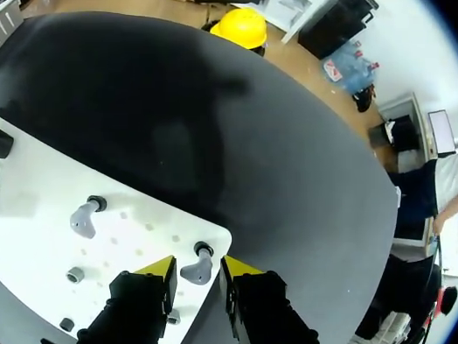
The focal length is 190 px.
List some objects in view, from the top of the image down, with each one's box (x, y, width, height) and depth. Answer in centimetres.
- gray plastic knob: [70, 196, 36, 43], 8.5 cm
- gray plastic knob: [180, 242, 33, 43], 9.6 cm
- gray plastic knob: [66, 267, 19, 17], 10.0 cm
- gray plastic knob: [167, 309, 14, 16], 11.4 cm

